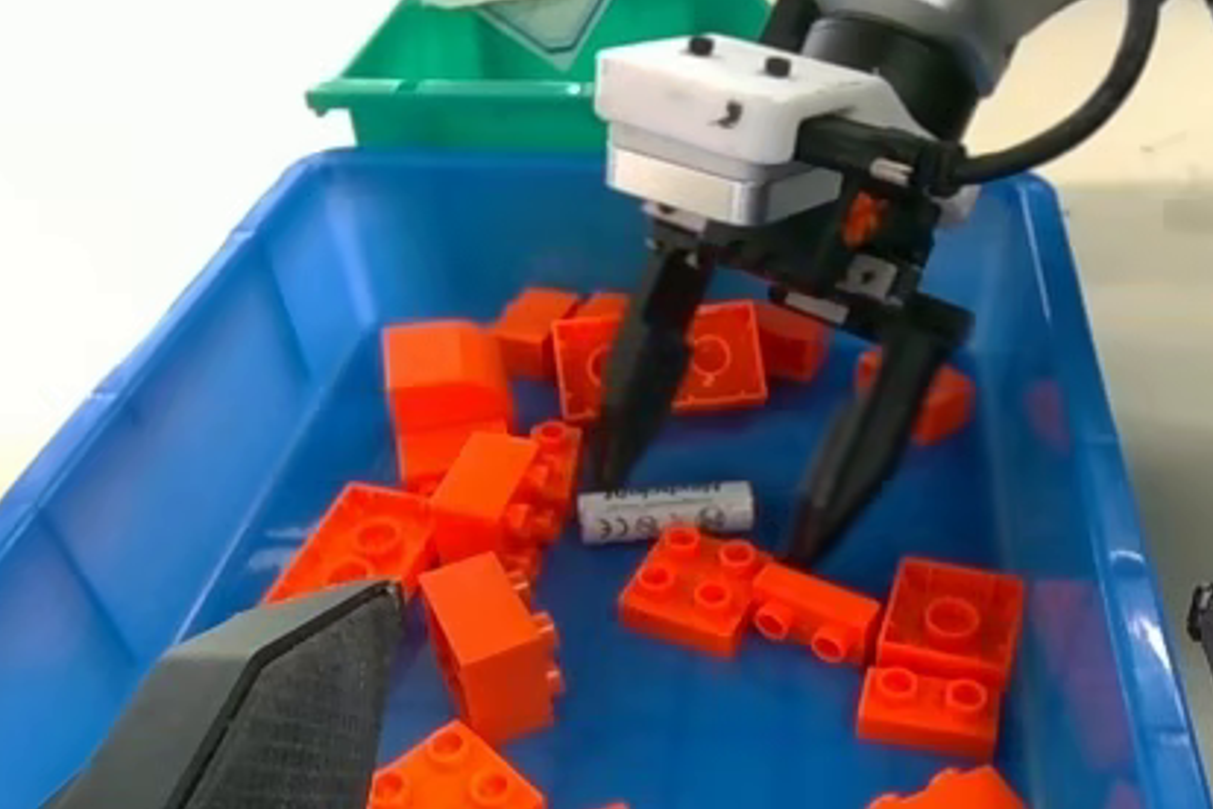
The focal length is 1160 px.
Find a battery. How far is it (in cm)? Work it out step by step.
Pixel: (631, 514)
Opposite edges: (578, 520), (753, 505)
Span in the image = √((753 − 578)² + (520 − 505)²) = 176 px
Physical span ≈ 4.5 cm
Depth = focal length × physical span / span in the image = 1160 × 4.5 / 176 = 29.7 cm
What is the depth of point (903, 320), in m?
0.271
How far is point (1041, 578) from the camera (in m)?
0.254
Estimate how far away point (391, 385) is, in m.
0.305
